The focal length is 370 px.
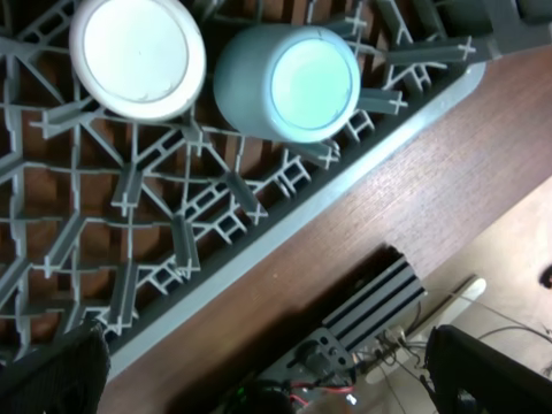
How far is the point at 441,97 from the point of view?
304 millimetres

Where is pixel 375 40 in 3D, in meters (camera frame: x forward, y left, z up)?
(0.299, -0.080, 0.133)

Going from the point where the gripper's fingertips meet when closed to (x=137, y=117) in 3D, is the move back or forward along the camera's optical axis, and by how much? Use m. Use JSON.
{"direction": "forward", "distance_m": 0.081}

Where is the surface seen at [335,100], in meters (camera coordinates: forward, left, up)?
(0.195, -0.031, 0.055)

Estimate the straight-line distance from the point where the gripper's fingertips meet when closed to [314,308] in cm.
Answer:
29.5

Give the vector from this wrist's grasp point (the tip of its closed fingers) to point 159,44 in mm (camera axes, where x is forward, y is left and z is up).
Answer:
(69, 50, 107)

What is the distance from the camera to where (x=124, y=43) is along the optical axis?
0.160 meters

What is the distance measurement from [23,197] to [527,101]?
453mm

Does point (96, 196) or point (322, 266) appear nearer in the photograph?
point (96, 196)

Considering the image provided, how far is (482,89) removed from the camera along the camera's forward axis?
35.0 cm

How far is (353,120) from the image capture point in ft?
1.011

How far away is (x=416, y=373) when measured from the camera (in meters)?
1.610

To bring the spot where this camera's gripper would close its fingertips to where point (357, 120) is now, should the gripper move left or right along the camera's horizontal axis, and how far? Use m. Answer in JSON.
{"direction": "right", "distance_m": 0.069}

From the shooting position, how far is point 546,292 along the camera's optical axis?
1.829m

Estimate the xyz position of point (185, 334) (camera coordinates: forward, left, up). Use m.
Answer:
(0.345, 0.084, -0.118)

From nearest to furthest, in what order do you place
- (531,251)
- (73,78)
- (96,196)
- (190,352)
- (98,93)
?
(98,93), (73,78), (96,196), (190,352), (531,251)

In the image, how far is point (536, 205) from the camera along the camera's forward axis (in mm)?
1608

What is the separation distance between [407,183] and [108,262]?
276mm

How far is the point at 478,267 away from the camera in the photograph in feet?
5.348

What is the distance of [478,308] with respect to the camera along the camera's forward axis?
5.644 feet

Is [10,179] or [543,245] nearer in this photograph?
[10,179]

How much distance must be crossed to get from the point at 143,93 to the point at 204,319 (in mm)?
234

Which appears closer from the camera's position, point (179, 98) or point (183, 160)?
point (179, 98)

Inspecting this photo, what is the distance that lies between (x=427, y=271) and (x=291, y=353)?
0.176 m

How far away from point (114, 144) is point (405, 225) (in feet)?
0.913

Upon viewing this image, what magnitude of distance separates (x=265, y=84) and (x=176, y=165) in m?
0.122

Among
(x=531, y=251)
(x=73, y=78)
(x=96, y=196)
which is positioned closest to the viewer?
(x=73, y=78)
